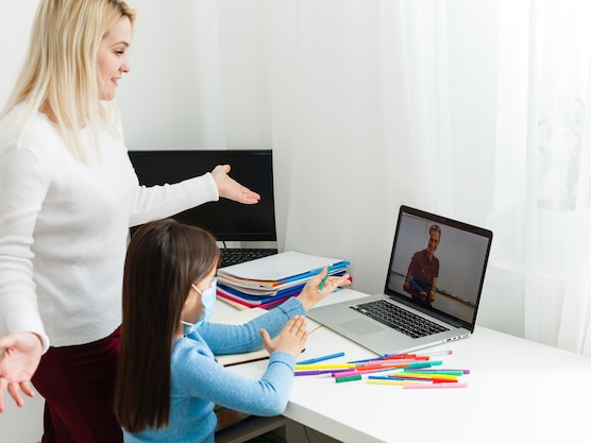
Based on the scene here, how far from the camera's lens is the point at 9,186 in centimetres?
125

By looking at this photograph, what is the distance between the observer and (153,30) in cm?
233

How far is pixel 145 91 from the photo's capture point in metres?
2.34

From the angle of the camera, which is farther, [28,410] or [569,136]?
[28,410]

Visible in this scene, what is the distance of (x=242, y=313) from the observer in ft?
5.88

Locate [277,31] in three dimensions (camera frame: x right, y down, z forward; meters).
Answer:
(-0.05, -0.54, 2.11)

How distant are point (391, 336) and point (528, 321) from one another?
0.30m

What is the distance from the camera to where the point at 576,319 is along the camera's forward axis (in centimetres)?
153

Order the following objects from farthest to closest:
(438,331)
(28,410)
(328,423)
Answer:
(28,410)
(438,331)
(328,423)

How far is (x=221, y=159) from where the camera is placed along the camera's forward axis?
223cm

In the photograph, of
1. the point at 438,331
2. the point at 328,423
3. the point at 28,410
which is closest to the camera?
the point at 328,423

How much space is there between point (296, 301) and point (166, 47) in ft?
3.60

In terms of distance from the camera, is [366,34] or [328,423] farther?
[366,34]

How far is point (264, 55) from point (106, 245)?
3.26 ft

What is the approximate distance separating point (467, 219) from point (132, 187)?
78cm

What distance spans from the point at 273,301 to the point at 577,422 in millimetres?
851

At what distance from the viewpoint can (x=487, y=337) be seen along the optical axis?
1609mm

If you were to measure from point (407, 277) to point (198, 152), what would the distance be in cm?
80

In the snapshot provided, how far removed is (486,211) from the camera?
5.61 feet

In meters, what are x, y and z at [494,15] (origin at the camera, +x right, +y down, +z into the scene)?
(0.43, -0.44, 1.60)

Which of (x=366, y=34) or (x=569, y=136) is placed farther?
(x=366, y=34)

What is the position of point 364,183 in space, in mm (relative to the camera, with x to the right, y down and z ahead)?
(182, -101, 1967)

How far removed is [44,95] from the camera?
135 centimetres
